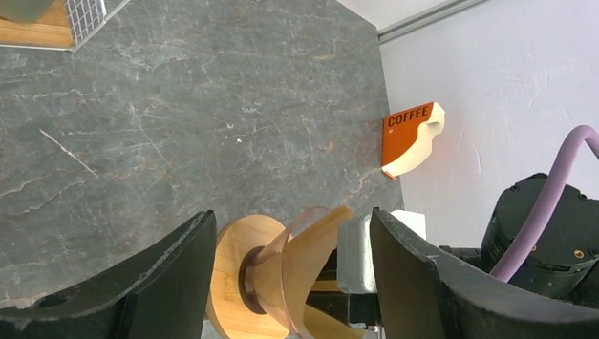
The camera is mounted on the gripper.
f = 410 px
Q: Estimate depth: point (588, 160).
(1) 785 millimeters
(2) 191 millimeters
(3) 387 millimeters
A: 1
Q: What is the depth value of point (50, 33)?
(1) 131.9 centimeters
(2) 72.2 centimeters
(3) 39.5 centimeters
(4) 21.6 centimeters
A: 3
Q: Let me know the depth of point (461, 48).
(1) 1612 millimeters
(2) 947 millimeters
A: 2
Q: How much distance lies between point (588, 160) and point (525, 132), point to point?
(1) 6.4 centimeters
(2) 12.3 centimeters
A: 2
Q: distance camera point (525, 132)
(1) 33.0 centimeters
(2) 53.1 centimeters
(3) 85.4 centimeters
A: 3
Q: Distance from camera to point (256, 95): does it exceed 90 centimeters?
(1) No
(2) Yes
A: 1
